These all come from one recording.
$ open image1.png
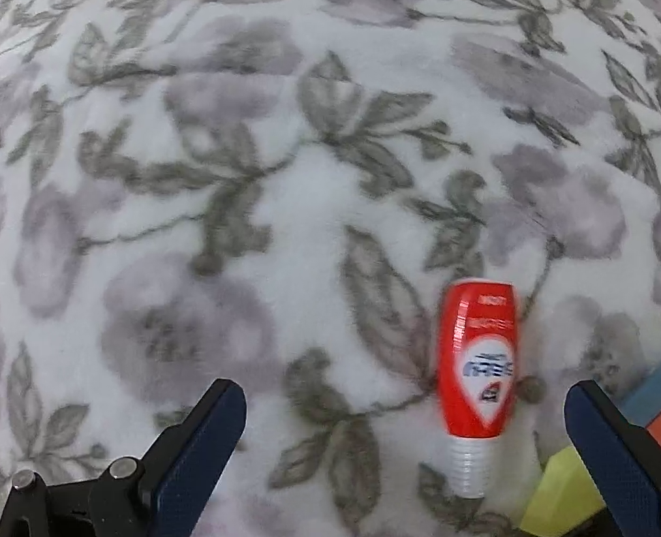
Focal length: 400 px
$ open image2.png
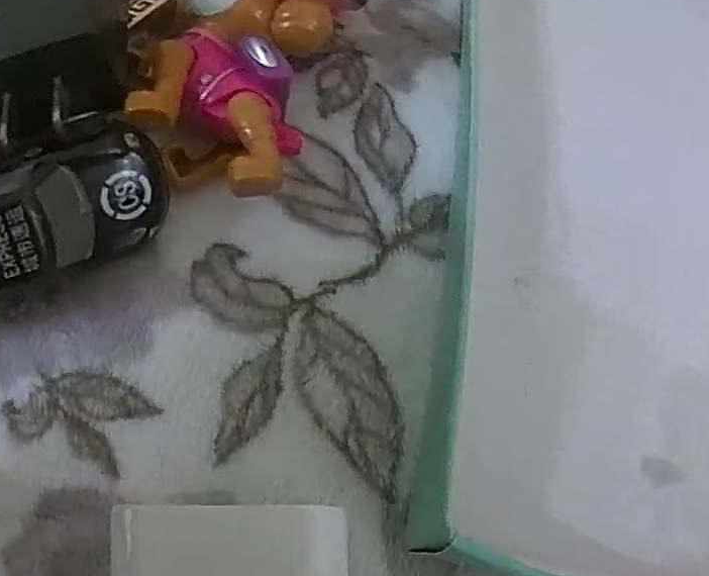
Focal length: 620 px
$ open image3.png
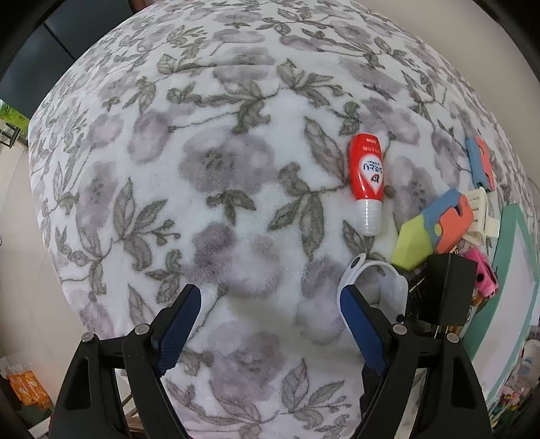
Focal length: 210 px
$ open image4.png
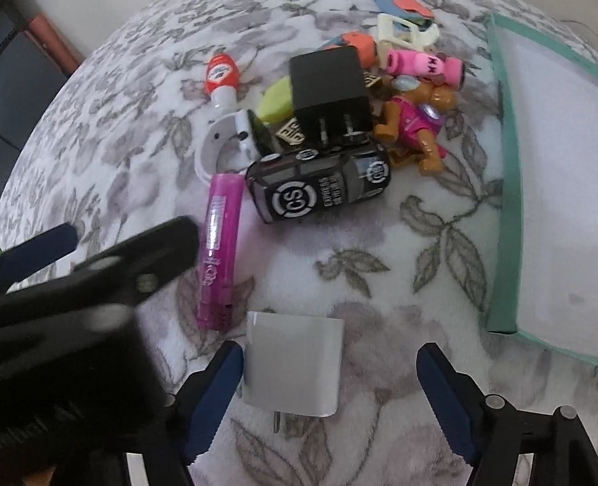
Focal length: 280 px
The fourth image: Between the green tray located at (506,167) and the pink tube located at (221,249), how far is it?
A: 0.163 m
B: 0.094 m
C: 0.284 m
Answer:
A
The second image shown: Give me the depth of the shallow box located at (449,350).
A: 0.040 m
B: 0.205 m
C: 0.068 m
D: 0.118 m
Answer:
D
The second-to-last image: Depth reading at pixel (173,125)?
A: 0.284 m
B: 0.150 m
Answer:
B
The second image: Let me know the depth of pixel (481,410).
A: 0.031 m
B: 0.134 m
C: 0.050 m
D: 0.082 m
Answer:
B
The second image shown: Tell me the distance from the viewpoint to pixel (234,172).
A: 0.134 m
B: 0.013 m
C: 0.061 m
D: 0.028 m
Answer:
A
